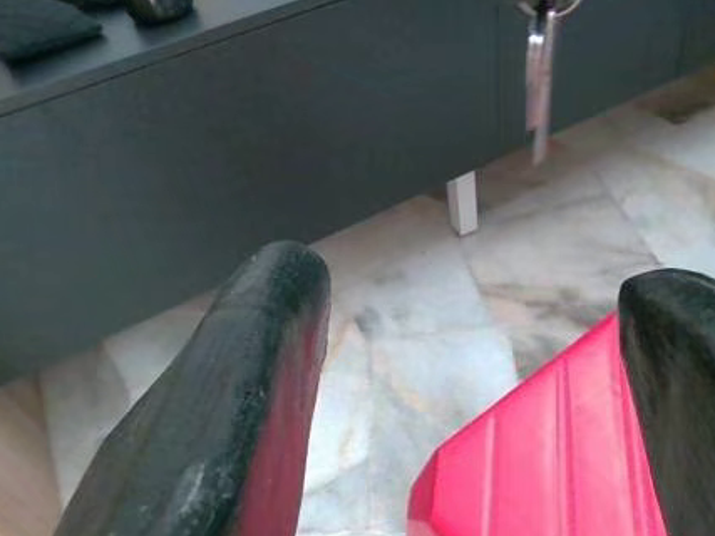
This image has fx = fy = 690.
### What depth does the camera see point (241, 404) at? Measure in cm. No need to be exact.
Somewhere near 7 cm.

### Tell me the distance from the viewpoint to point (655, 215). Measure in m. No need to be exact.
Somewhere near 1.18 m.

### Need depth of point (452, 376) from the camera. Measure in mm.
It's 1023 mm away.

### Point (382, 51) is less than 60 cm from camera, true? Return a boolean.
False

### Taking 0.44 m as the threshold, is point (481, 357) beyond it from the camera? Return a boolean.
True

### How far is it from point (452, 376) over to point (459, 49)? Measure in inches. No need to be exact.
I get 19 in.

